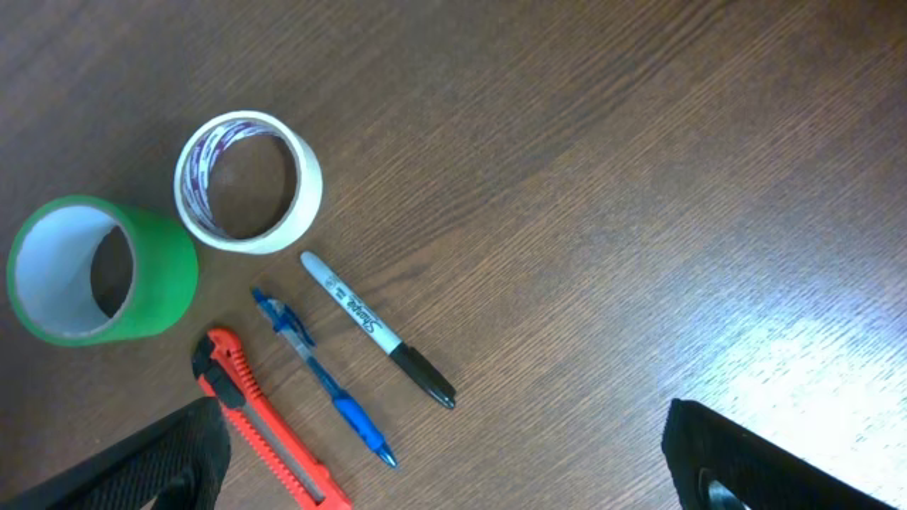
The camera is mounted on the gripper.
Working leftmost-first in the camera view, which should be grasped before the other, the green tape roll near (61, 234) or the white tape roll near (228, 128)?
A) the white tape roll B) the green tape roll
B
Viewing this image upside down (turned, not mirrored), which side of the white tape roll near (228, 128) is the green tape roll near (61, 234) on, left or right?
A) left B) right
B
